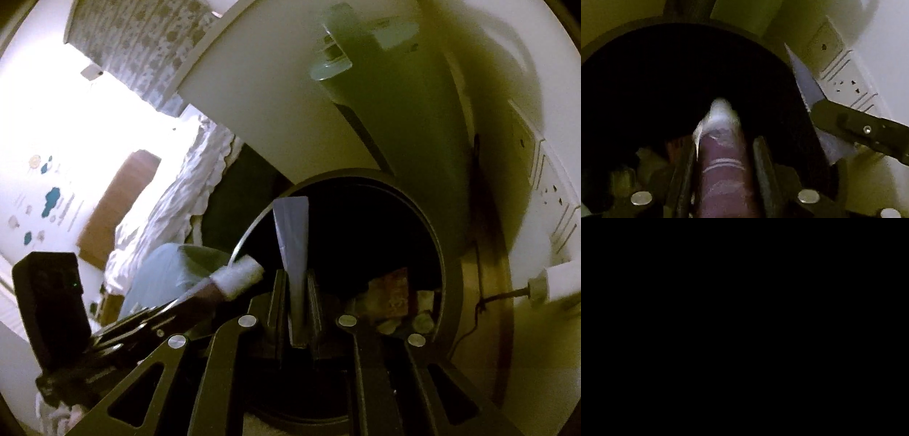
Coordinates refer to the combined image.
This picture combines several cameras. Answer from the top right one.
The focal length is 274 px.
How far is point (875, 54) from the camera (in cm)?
38.3
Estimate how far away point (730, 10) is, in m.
0.390
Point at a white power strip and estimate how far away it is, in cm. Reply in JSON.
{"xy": [845, 71], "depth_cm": 43.7}
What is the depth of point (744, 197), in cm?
8.5
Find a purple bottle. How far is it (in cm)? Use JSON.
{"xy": [726, 178], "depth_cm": 9.2}
